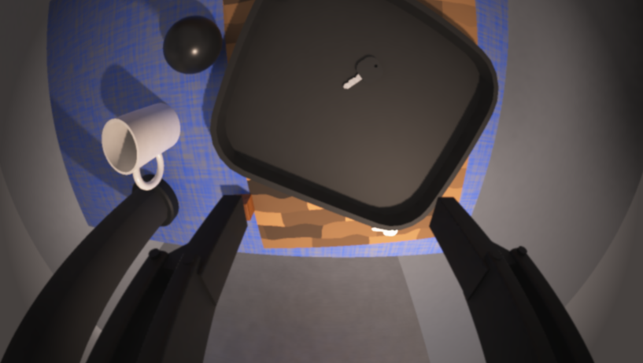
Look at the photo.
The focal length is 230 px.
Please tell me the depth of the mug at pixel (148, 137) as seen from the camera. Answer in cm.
20.4 centimetres

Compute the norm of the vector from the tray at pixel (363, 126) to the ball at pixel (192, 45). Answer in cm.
20.6 centimetres

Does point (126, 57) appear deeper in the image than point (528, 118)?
no

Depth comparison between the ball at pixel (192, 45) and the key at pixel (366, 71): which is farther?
the key

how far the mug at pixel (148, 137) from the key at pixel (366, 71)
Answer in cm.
25.2 centimetres

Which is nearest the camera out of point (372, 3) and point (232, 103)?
point (372, 3)

